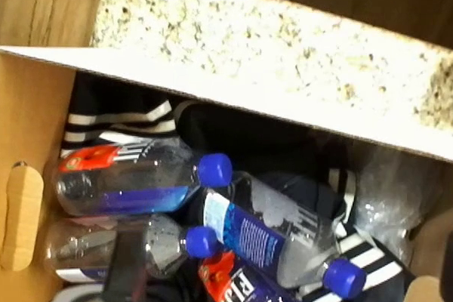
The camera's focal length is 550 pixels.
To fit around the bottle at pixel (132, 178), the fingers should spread 7 centimetres.
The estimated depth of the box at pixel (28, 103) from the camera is 49 centimetres.
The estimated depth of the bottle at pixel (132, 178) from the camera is 52 centimetres.
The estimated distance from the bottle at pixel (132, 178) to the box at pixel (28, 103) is 11 centimetres.
